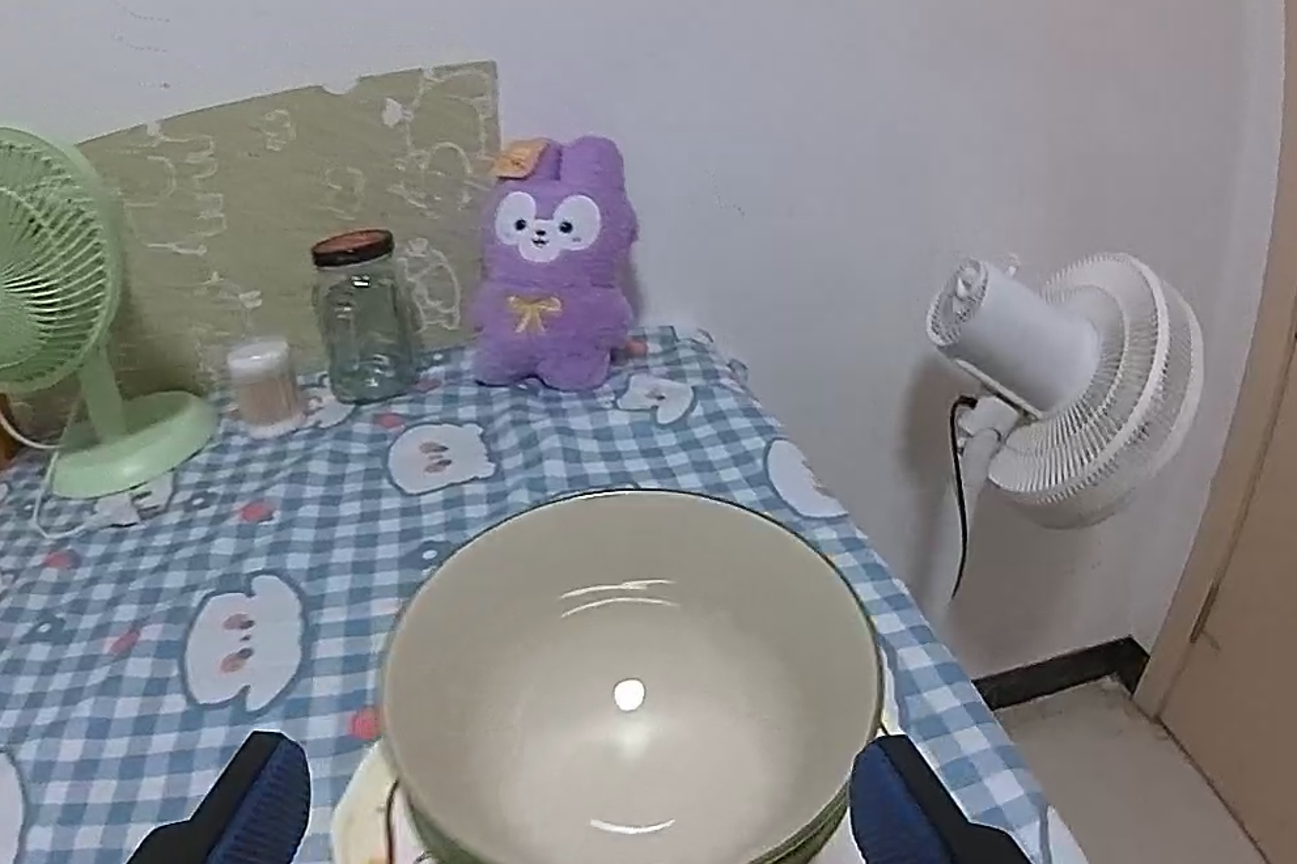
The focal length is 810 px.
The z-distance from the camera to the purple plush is 63.0cm.
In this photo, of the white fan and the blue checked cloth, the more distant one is the white fan.
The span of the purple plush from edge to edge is 11.9cm.
